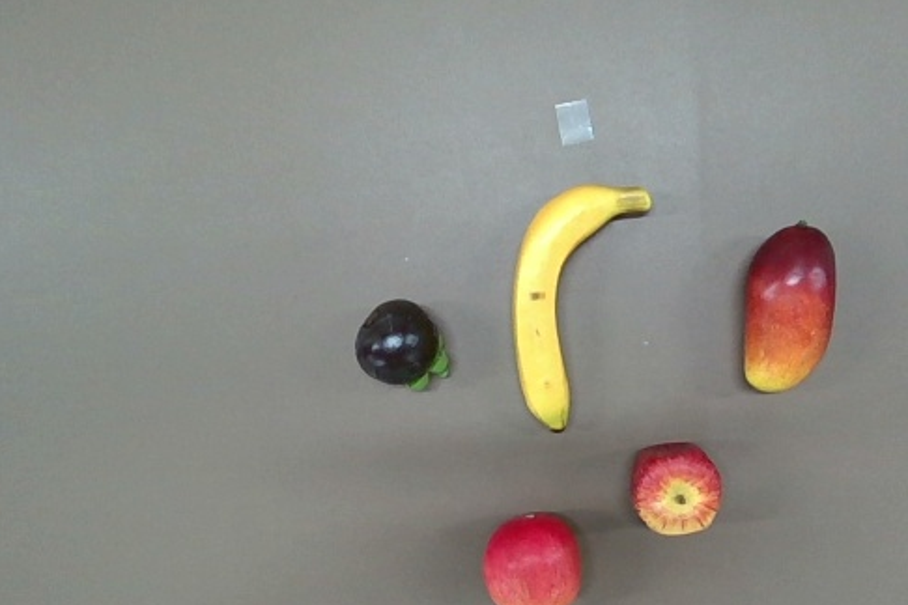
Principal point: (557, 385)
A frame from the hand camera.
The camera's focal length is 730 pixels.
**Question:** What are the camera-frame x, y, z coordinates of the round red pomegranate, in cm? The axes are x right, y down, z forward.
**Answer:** (-1.7, 12.5, 53.6)

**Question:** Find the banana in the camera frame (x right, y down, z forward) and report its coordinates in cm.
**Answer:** (1.8, -12.5, 51.6)

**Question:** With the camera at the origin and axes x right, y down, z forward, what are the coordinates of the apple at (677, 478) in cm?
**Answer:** (8.7, 6.8, 52.2)

